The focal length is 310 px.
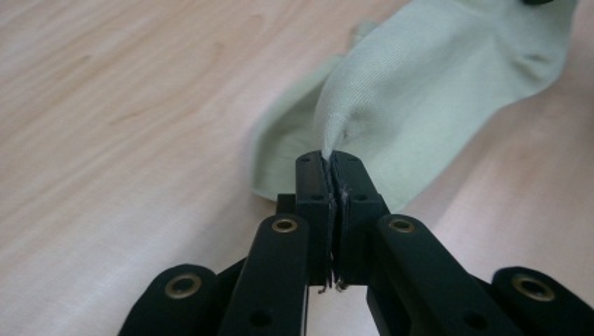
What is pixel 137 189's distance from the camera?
0.184 metres

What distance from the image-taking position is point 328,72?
225 millimetres

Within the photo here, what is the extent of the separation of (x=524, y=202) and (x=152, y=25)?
296mm

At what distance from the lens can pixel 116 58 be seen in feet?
0.725

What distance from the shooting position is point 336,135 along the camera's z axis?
0.118 metres

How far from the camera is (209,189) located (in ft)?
0.612

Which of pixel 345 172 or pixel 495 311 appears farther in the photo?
pixel 345 172

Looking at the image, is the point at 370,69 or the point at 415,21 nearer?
the point at 370,69

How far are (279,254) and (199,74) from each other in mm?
190

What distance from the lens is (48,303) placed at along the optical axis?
0.517 ft

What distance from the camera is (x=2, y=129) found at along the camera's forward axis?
193mm

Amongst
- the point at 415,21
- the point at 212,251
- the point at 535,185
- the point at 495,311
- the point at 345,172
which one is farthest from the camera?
the point at 535,185

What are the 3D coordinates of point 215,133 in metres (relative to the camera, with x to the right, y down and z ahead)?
(-0.055, -0.023, 0.202)

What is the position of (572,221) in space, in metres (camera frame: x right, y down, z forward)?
(0.176, 0.034, 0.193)

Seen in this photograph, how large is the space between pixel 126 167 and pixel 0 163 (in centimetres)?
7.5

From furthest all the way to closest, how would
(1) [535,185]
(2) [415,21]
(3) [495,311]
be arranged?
1. (1) [535,185]
2. (2) [415,21]
3. (3) [495,311]

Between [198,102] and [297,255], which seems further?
[198,102]

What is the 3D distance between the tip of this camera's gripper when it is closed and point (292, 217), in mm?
37

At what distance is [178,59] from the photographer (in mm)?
224

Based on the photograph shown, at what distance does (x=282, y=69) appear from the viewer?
227mm

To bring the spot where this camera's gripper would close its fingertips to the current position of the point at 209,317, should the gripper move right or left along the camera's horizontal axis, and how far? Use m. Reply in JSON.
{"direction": "left", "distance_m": 0.026}

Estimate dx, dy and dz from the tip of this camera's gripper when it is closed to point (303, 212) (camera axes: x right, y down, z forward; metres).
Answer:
(-0.008, 0.004, -0.031)

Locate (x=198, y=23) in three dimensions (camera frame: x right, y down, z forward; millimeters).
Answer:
(-78, -115, 240)

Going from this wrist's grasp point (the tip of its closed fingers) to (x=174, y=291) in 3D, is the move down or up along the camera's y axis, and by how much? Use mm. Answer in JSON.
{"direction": "down", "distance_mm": 16}

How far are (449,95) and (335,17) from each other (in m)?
0.139

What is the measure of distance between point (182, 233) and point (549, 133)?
262 mm

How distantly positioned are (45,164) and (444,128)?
0.233 metres
